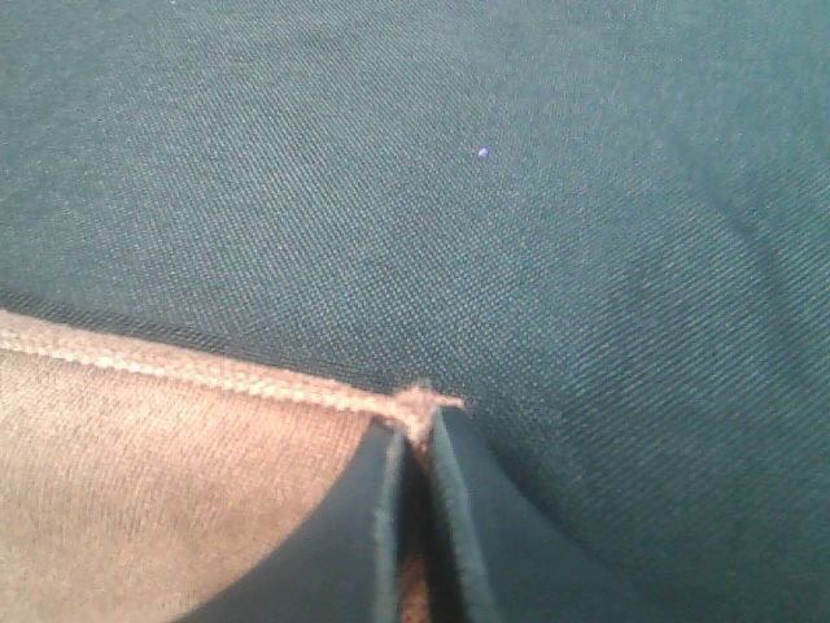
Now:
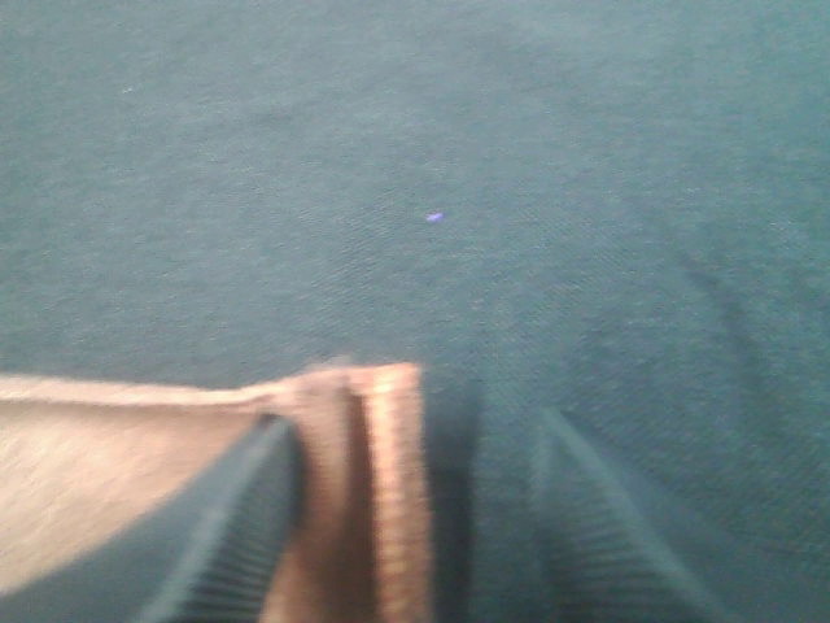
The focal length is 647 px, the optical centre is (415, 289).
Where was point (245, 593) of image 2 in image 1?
on the gripper
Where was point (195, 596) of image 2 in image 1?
on the gripper
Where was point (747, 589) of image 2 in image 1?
on the gripper
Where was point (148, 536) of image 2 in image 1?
on the gripper
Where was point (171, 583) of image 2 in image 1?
on the gripper
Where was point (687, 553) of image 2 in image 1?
on the gripper
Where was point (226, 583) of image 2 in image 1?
on the gripper
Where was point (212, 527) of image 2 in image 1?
on the gripper
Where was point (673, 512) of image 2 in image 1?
on the gripper
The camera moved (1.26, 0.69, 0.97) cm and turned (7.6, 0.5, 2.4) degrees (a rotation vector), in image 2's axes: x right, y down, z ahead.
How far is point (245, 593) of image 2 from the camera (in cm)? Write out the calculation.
Match in image 1: it moves with the camera, so can't triangulate
Depth by eye ≈ 8.6 cm
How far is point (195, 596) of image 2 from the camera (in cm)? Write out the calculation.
Match in image 1: it moves with the camera, so can't triangulate
Depth by eye ≈ 6.6 cm
